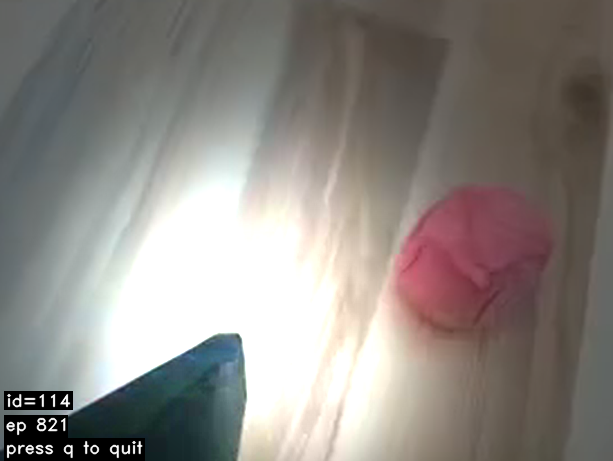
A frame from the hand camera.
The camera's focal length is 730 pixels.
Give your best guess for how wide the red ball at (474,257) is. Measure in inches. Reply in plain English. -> The real width of the red ball at (474,257) is roughly 1.1 inches.
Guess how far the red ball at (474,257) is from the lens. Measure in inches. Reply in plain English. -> The photo places the red ball at (474,257) at a depth of 5.3 inches.
